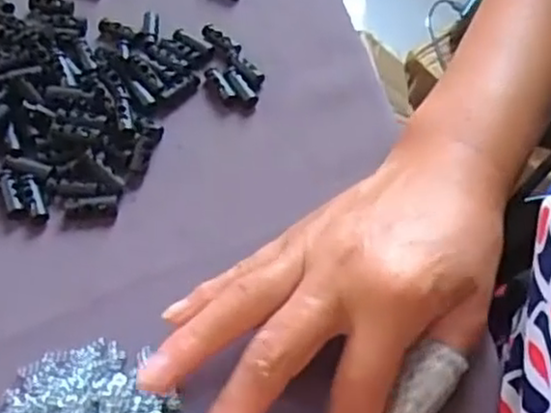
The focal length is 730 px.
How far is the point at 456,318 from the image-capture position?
0.947ft

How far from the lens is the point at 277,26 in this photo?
1.398 feet

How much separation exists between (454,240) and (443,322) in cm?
3.3

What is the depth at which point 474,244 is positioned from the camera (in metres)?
0.291

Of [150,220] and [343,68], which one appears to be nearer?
[150,220]

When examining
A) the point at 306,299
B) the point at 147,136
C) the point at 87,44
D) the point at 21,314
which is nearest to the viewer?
the point at 306,299

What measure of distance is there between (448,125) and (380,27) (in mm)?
1385

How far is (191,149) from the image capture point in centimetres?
37.9

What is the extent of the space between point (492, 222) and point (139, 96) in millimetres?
194

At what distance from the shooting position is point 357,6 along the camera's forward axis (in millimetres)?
1573

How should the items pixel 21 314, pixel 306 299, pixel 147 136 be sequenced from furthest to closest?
pixel 147 136 → pixel 21 314 → pixel 306 299

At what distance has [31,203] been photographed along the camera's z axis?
1.142 feet

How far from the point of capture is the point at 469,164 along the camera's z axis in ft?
1.034

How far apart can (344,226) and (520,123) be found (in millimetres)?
102

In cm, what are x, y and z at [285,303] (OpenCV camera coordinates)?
(0.4, 3.7, 27.9)

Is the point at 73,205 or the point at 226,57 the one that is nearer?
the point at 73,205

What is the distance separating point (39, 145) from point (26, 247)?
0.054 meters

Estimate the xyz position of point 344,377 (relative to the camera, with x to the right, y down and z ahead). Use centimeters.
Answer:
(2.7, 6.5, 27.8)

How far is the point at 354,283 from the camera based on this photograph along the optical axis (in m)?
0.274

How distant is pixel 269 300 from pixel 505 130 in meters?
0.135

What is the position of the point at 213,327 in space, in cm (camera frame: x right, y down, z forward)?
(-2.3, 4.5, 27.2)

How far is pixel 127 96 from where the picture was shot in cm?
38.5

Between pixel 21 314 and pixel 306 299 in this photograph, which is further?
pixel 21 314
